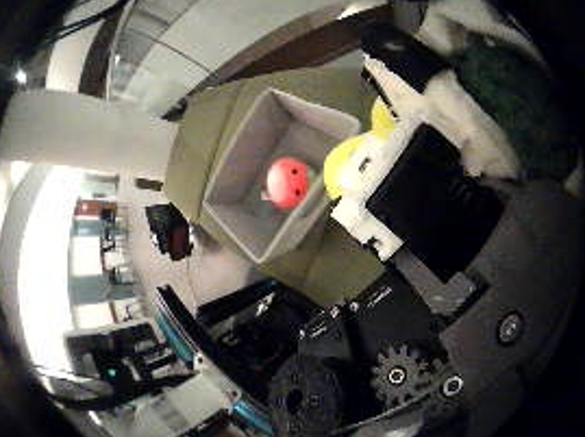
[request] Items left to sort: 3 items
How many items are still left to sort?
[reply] There are 3 items left to sort.
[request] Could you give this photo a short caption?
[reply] Robot gripper above a bin holding a red ball
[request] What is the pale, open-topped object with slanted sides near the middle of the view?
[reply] A storage bin
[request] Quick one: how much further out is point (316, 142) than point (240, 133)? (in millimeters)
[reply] 77 millimetres
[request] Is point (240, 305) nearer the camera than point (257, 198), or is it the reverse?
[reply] point (240, 305)
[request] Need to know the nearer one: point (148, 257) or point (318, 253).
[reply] point (318, 253)
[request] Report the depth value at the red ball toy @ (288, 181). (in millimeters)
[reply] 358 millimetres
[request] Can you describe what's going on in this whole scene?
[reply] A wide, fisheye view looks past black and white robot parts, including gears and yellow gripper tips, toward a light-coloured bin. Inside the bin is a round red toy with small dark dots. Bright indoor space and other dark equipment can be seen on the left.
